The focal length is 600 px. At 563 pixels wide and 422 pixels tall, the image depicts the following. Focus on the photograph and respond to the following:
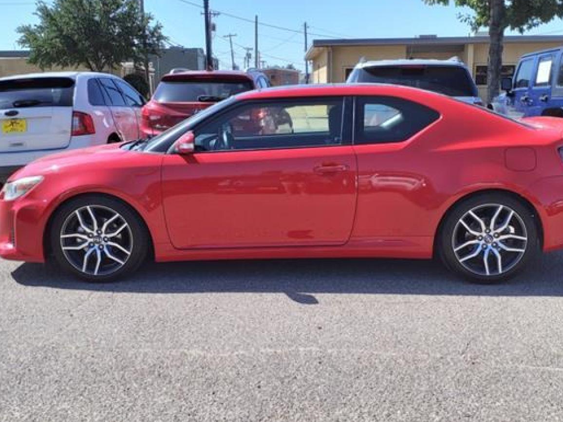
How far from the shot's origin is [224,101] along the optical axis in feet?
15.9

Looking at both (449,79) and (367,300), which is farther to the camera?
(449,79)

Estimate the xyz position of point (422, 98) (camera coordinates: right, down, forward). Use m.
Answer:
(1.09, -0.87, 4.67)

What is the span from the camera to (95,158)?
4.80m

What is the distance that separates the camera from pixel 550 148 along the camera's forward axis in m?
4.55

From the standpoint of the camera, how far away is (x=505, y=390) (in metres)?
3.01

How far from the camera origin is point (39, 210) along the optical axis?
468cm

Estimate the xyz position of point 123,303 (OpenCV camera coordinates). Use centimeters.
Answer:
(-115, 67, 437)

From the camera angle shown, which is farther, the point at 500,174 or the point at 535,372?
the point at 500,174

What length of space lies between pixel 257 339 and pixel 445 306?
1384mm

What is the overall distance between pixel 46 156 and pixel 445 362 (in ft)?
12.5

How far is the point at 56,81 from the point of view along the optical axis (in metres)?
7.81

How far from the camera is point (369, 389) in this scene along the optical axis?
305 cm

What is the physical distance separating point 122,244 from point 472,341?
273 centimetres

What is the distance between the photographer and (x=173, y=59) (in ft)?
187

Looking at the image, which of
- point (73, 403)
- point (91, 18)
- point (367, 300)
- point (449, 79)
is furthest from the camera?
point (91, 18)

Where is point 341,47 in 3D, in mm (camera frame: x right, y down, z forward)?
(2926, -7946, 29375)

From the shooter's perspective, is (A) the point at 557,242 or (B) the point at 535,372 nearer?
(B) the point at 535,372

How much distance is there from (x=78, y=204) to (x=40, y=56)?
34.4 m

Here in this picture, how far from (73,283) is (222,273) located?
1.20 metres

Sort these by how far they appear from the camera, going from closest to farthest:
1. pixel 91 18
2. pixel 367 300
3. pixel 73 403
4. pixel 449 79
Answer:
pixel 73 403
pixel 367 300
pixel 449 79
pixel 91 18

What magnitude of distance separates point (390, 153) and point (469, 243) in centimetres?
91

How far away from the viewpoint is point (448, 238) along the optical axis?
4575mm
